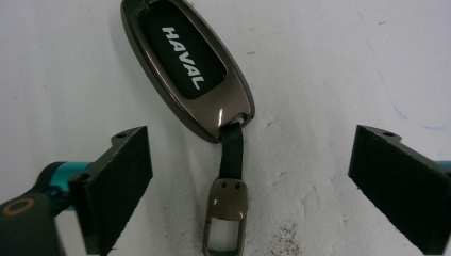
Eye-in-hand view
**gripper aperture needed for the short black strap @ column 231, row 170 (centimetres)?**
1.0 cm

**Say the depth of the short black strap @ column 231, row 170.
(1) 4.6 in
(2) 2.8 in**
1

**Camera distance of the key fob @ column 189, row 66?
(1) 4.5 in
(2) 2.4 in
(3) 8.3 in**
1

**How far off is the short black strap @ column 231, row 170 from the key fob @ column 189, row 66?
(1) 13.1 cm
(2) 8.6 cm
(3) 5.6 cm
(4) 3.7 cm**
3

